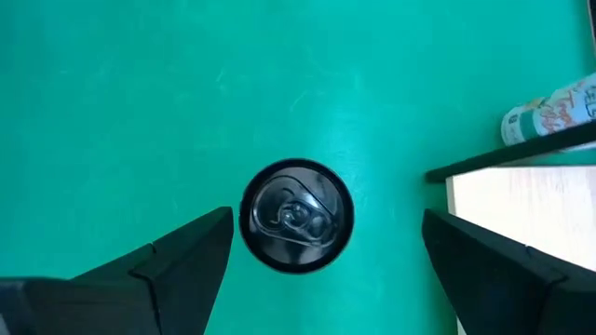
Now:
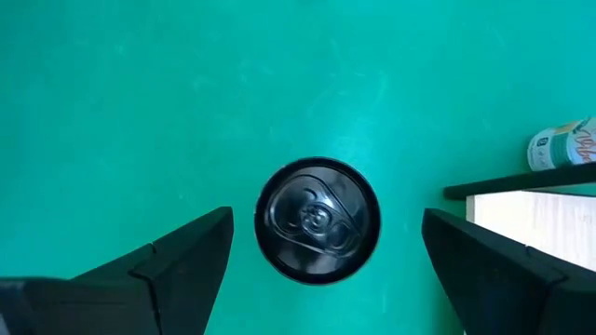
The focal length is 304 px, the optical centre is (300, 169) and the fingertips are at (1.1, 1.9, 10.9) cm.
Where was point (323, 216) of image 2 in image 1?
[302, 212]
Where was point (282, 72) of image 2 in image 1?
[260, 78]
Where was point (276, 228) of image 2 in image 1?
[259, 226]
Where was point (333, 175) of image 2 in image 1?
[308, 173]
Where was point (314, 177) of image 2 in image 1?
[290, 177]
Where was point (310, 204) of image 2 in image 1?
[289, 201]
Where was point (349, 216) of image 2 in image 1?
[326, 209]
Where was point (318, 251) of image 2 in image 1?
[300, 243]
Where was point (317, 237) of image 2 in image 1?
[298, 231]
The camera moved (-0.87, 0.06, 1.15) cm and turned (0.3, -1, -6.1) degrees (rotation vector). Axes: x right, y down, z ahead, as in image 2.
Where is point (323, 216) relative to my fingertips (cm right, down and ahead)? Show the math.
Same point in image 1: (302, 212)
Lens distortion: small
Without the rotation = (302, 212) rotated by (-0.3, 1, 6.1) degrees = (303, 214)
Disparity in x = 303 - 323 = -20 px
Pixels from centre = 303 - 300 = 3 px
Depth = (focal length * move right - pixels from centre * move ahead) / disparity = (304 * (-0.87) - 3 * 1.15) / (-20) = (-264.48 - 3.45) / (-20) = -267.93 / (-20) = 13.4 cm
Right of the camera = (x - centre x) * depth / focal length = (323 - 300) * 13.4 / 304 = 1.0 cm
Down from the camera = (y - centre y) * depth / focal length = (216 - 169) * 13.4 / 304 = 2.1 cm
Offset = (right, down, depth) - fingertips = (1.0, 2.1, 13.4) - (1.1, 1.9, 10.9) = (-0.1, 0.2, 2.5) cm
Between the fingers? no
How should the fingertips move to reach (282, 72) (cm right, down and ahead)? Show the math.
Same point in image 1: (260, 78)
Lens distortion: small
Without the rotation = (260, 78) rotated by (-0.3, 1, 6.1) degrees = (275, 76)
Disparity in x = 275 - 282 = -7 px, too small to triangulate
Depth: about 30.7 cm
Right of the camera = (x - centre x) * depth / focal length = (282 - 300) * 30.7 / 304 = -1.8 cm
Down from the camera = (y - centre y) * depth / focal length = (72 - 169) * 30.7 / 304 = -9.8 cm
Offset = (right, down, depth) - fingertips = (-1.8, -9.8, 30.7) - (1.1, 1.9, 10.9) = (-2.9, -11.7, 19.8) cm
Between the fingers? no
